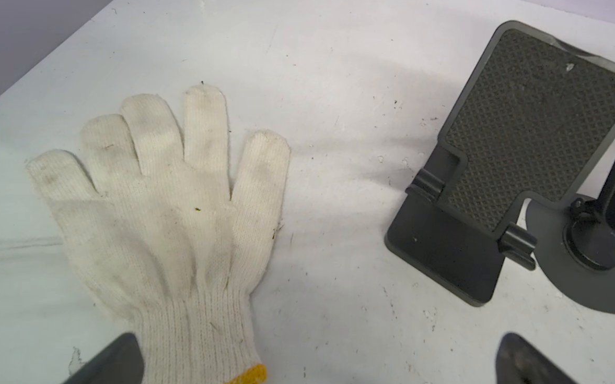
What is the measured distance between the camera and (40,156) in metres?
0.245

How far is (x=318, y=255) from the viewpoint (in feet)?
0.737

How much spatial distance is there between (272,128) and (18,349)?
18.8 cm

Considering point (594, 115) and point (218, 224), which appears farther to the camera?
point (218, 224)

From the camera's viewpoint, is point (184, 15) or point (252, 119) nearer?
point (252, 119)

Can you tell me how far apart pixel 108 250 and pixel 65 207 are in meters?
0.046

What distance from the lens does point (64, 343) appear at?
0.196m

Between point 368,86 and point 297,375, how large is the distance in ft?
0.707

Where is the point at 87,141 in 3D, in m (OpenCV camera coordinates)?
(-0.154, -0.035, 0.253)

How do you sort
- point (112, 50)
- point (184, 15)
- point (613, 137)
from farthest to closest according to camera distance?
point (184, 15) → point (112, 50) → point (613, 137)

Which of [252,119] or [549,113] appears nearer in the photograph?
[549,113]

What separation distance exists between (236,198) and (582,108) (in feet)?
0.638

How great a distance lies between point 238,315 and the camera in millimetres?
197

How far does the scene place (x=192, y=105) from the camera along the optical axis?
0.894 ft

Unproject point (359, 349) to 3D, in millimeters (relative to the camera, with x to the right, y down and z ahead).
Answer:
(29, 79, 199)

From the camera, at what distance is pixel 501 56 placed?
0.163 meters

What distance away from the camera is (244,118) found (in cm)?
27.8

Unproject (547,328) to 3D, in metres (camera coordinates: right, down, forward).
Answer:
(0.142, 0.074, 0.209)

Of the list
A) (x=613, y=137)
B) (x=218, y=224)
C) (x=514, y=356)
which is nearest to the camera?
(x=514, y=356)

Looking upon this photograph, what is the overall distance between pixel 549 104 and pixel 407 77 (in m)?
0.165

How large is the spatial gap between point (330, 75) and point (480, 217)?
18.0 cm

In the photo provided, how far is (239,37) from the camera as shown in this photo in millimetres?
327

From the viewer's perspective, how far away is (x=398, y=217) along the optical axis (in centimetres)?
23.3
